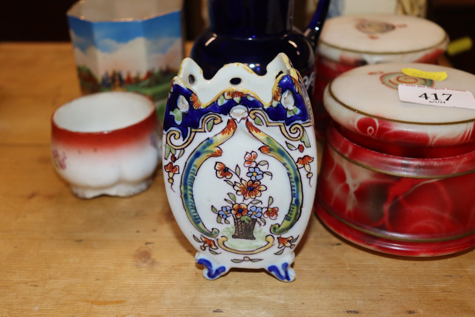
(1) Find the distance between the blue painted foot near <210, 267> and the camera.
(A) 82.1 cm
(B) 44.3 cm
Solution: B
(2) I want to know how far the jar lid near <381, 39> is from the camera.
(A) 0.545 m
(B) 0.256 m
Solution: A
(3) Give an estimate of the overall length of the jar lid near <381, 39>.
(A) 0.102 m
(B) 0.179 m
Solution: A
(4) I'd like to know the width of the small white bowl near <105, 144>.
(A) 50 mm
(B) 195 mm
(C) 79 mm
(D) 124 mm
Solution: C
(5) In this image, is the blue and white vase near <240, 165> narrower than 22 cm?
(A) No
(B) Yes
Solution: B
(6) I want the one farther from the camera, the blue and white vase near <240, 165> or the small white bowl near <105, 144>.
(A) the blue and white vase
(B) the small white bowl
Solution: B
